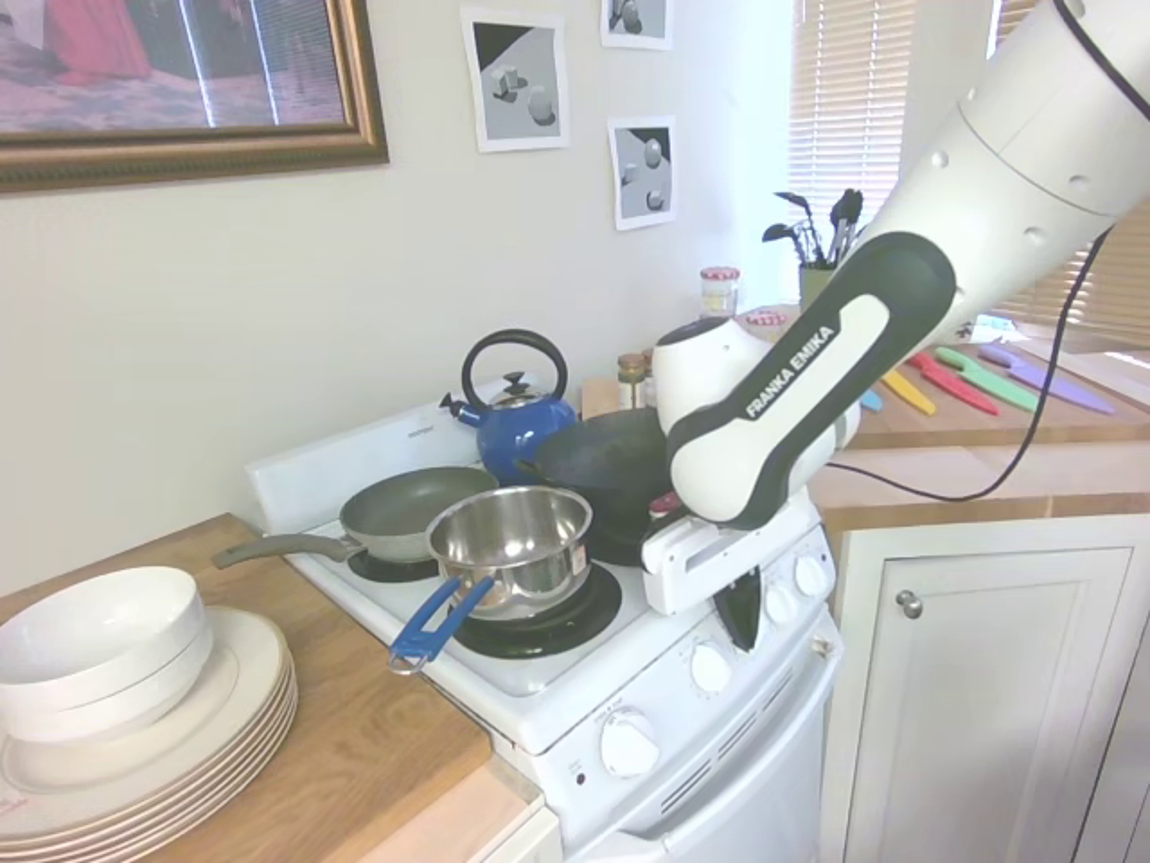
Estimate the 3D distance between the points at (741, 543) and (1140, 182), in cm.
42.7
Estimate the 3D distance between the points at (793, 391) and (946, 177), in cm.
14.5
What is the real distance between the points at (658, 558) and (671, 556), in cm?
1.2
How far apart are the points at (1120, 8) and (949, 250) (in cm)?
12.1
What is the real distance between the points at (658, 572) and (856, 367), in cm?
29.6
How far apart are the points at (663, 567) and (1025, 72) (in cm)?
44.4
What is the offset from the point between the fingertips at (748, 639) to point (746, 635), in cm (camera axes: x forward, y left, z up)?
-1.9, 0.7, 0.9
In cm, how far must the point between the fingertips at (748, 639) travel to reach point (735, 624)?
2.9
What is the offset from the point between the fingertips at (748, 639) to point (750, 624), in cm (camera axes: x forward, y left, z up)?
-2.0, 0.3, 2.1
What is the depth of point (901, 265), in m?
0.39
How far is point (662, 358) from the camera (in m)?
0.62
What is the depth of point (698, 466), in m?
0.51
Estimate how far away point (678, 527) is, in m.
0.66
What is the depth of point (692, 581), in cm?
66.4
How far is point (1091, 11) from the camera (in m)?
0.32
